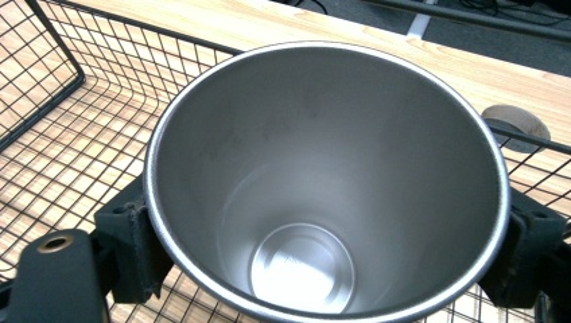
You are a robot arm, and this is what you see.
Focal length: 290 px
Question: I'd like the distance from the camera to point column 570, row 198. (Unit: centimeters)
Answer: ~18 cm

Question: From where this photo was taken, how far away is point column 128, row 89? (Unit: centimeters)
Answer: ~24 cm

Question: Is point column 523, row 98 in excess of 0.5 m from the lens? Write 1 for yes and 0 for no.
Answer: 0

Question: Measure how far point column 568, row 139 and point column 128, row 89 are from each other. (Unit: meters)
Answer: ~0.35 m

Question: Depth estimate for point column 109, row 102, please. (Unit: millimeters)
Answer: ~237 mm

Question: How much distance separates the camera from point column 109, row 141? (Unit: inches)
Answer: ~9 in

